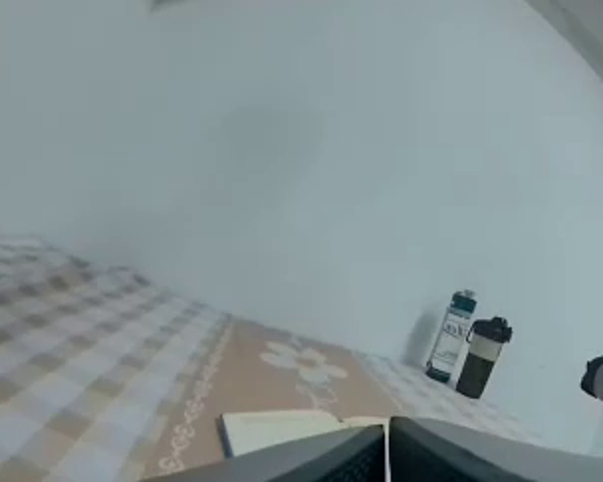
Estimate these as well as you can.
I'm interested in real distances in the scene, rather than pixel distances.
distance between the spot at pixel (179, 195) and the spot at pixel (284, 241): 288 mm.
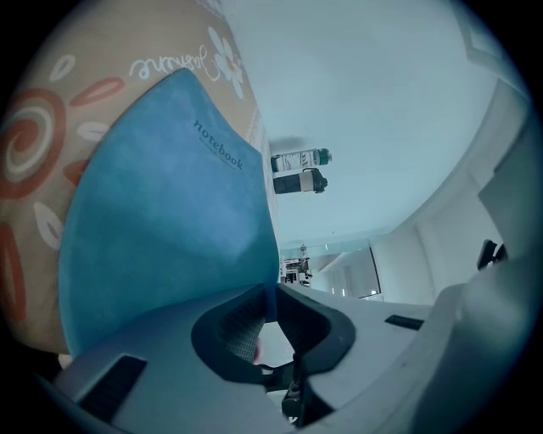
distance between the spot at pixel (338, 182) and the spot at pixel (351, 207): 375 mm.
